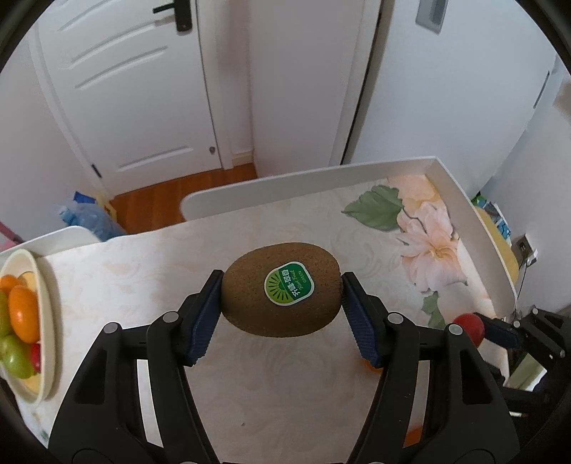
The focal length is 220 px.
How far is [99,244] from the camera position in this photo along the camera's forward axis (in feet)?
0.528

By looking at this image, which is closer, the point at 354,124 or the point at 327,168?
the point at 327,168

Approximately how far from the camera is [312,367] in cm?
12.7

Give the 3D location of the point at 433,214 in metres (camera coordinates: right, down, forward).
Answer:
(0.162, -0.004, 0.199)

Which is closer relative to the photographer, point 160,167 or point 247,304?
point 247,304

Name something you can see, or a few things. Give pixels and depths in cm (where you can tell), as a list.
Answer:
- cream bowl (41,287)
- blue bag (86,218)
- brown kiwi (282,289): 9.0 cm

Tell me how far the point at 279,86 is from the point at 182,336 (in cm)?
50.2

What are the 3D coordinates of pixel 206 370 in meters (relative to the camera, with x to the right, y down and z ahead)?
(-0.055, 0.108, 0.120)

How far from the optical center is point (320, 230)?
187mm

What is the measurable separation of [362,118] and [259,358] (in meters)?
0.268

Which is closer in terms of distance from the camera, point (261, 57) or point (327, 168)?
point (327, 168)

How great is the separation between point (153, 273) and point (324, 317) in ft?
0.468

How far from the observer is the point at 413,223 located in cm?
19.5

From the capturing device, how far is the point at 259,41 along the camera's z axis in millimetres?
501

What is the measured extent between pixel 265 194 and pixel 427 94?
10.14 inches

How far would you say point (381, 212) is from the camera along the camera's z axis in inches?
7.84

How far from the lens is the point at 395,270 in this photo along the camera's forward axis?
0.555ft

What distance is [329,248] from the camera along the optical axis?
0.178 metres
